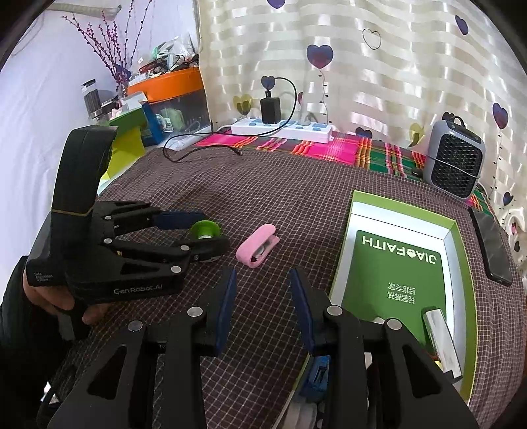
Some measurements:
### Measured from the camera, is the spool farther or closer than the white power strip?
Closer.

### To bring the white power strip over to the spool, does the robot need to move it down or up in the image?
Down.

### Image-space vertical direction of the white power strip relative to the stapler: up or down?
Up.

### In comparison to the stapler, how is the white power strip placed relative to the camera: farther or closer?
Farther.

